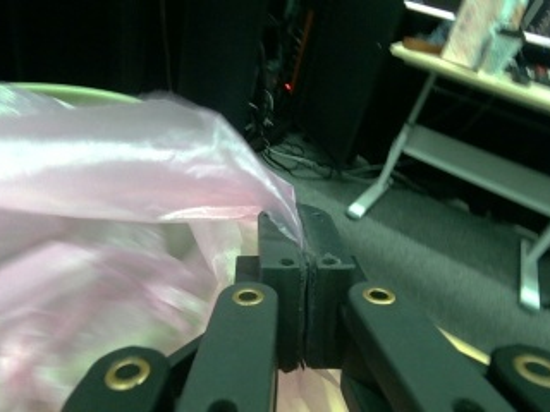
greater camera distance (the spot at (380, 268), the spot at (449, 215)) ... spot at (449, 215)
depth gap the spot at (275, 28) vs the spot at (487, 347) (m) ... 0.53
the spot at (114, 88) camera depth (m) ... 1.46
